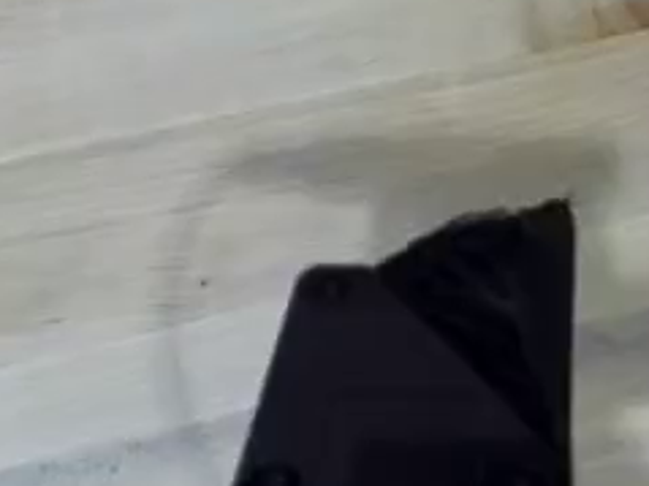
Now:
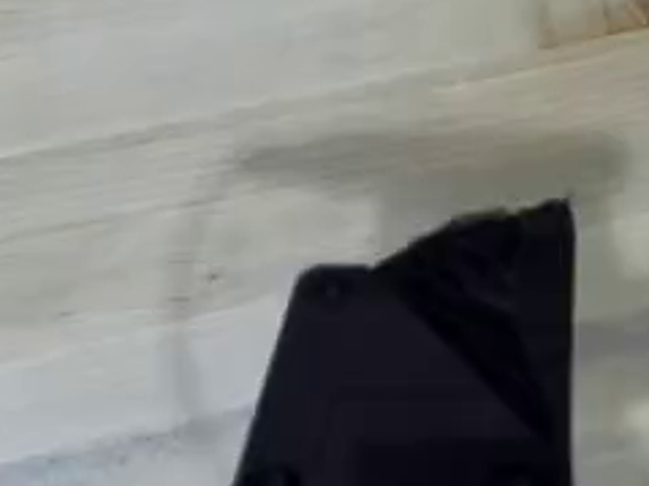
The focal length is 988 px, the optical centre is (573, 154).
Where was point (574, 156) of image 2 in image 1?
[569, 158]
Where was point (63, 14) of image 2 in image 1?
[53, 20]
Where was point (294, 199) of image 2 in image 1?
[287, 204]
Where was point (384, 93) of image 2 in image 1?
[376, 97]
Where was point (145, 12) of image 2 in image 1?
[135, 17]
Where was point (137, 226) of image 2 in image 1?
[128, 232]
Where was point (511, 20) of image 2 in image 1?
[504, 23]
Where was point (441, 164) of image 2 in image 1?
[434, 168]
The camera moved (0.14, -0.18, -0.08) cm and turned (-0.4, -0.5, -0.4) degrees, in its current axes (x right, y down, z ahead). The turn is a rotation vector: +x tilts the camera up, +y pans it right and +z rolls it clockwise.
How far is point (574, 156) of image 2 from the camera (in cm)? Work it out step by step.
In image 1: (569, 158)
Lens distortion: small
With the camera's turn undone = (569, 158) rotated by (0.4, 0.5, 0.4) degrees = (578, 151)
Parallax in y = 151 - 156 = -5 px, too small to triangulate
Estimated depth ≈ 49.5 cm
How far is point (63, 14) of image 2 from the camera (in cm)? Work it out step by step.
In image 1: (53, 20)
Lens distortion: small
With the camera's turn undone = (53, 20) rotated by (0.4, 0.5, 0.4) degrees = (64, 10)
Parallax in y = 10 - 14 = -4 px, too small to triangulate
Estimated depth ≈ 46.5 cm
